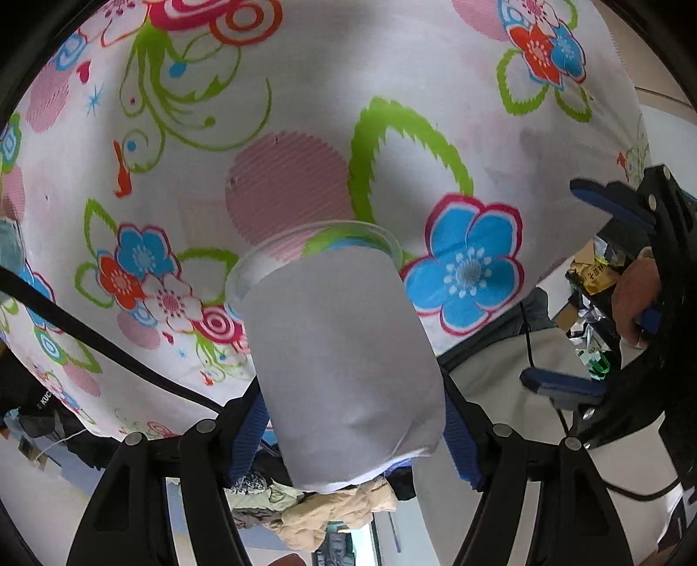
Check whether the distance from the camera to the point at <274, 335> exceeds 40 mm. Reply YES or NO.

YES

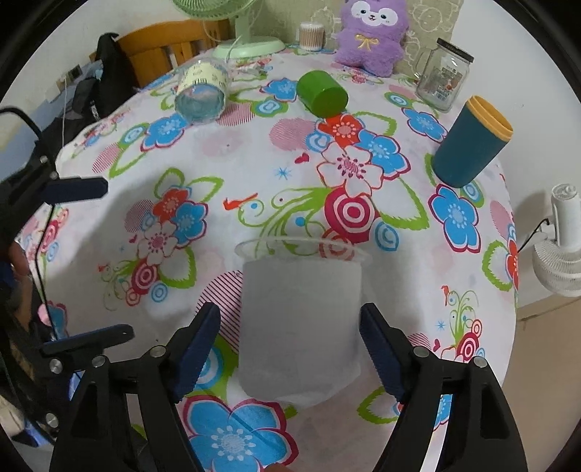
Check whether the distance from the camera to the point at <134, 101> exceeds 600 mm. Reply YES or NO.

NO

